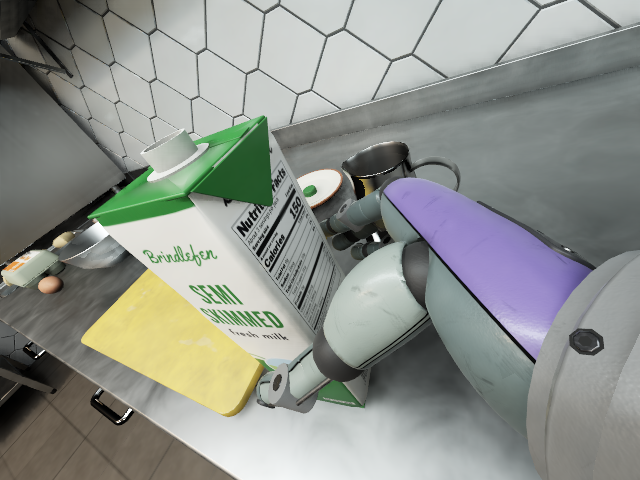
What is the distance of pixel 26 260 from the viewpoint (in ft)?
2.365

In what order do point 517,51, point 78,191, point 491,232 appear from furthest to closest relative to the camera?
1. point 78,191
2. point 517,51
3. point 491,232

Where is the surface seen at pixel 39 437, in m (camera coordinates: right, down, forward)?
(-1.647, 1.160, 1.568)

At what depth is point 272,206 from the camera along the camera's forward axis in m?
0.130

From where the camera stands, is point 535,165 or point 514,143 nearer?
point 535,165

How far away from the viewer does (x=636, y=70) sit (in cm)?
41.5

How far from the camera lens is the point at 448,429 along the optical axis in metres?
0.193

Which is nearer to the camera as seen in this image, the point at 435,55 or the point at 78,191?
the point at 435,55

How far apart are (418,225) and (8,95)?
1498 mm

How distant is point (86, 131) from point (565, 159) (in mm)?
1574

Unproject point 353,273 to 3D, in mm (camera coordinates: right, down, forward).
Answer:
(12, 12, 92)

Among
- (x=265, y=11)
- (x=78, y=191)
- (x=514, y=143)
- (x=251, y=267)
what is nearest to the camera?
(x=251, y=267)

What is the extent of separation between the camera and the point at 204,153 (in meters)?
0.119

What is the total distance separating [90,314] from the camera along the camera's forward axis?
1.698ft

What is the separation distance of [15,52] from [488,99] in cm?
153.0

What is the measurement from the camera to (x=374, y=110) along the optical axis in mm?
618

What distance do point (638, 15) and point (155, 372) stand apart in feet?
2.752

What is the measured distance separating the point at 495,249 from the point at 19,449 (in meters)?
2.639

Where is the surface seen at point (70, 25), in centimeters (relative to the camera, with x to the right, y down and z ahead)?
(-73.1, -62.8, 78.2)

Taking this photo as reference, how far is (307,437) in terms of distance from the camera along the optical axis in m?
0.223

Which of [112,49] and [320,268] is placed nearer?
[320,268]

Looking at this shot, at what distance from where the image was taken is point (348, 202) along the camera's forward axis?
0.168 m

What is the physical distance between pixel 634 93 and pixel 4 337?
3.454 m
